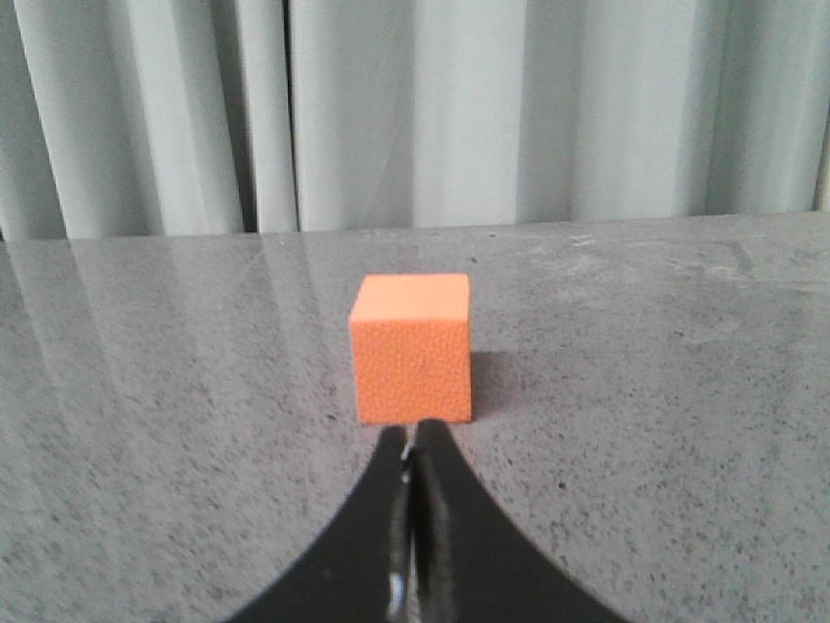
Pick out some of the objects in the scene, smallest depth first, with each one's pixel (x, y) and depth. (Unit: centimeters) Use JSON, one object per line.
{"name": "orange cube", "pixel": [411, 334], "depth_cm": 31.3}
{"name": "white curtain", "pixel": [118, 117], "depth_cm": 68.3}

